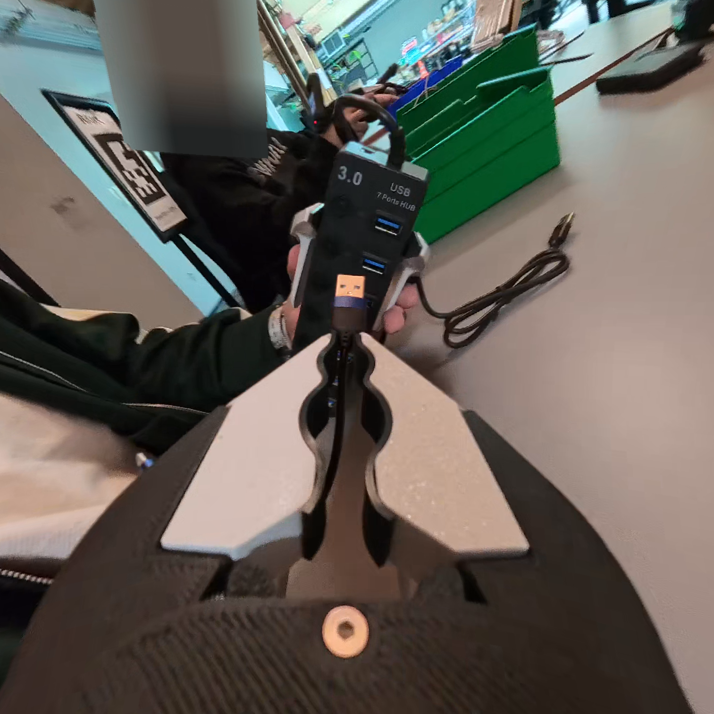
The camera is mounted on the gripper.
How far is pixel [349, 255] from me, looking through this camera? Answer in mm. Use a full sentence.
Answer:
Pixel [349, 255] has a depth from the camera of 204 mm.
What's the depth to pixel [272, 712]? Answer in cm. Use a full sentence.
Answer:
From the lens, pixel [272, 712] is about 4.1 cm away.
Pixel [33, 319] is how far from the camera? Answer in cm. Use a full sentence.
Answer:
In this image, the depth of pixel [33, 319] is roughly 35.9 cm.
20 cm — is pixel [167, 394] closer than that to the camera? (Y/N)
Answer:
N
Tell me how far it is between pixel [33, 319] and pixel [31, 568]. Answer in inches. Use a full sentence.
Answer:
Pixel [33, 319] and pixel [31, 568] are 9.7 in apart.
